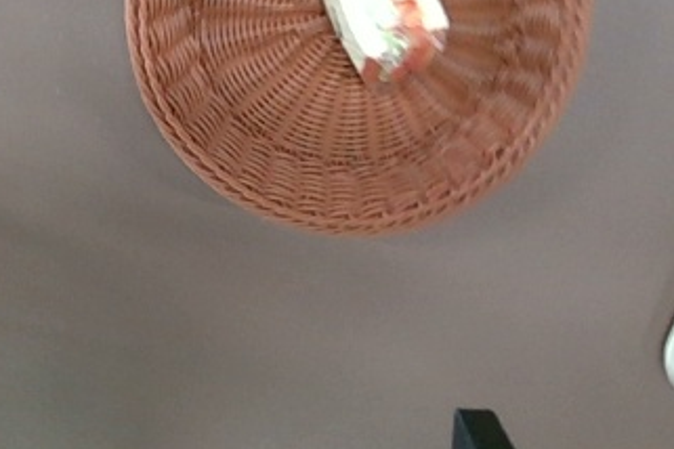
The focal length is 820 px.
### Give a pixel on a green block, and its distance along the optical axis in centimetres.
green block not found

